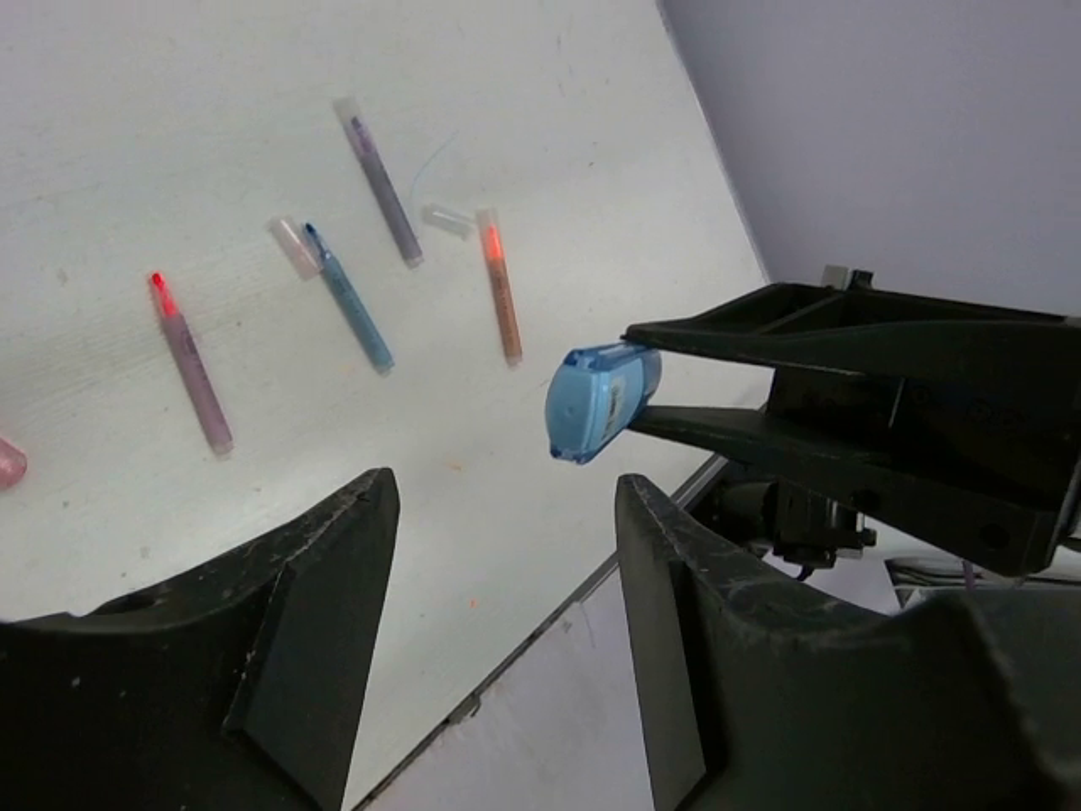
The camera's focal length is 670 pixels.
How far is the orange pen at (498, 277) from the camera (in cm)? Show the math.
True size: about 12.1 cm
Endpoints: (484, 209), (516, 361)
Size in the image = sqrt((516 - 484)^2 + (361 - 209)^2) = 155 px
Depth = focal length * true size / size in the image = 670 * 12.1 / 155 = 52.3 cm
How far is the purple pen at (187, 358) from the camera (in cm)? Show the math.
True size: about 10.7 cm
Endpoints: (154, 274), (225, 453)
Size in the image = sqrt((225 - 154)^2 + (453 - 274)^2) = 193 px
Depth = focal length * true size / size in the image = 670 * 10.7 / 193 = 37.1 cm
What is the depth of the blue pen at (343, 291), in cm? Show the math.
True size: about 10.7 cm
Endpoints: (306, 225), (389, 371)
Size in the image = sqrt((389 - 306)^2 + (371 - 225)^2) = 168 px
Depth = focal length * true size / size in the image = 670 * 10.7 / 168 = 42.7 cm
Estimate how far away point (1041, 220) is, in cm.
59.9
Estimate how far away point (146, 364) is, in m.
0.363
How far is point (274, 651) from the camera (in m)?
0.082
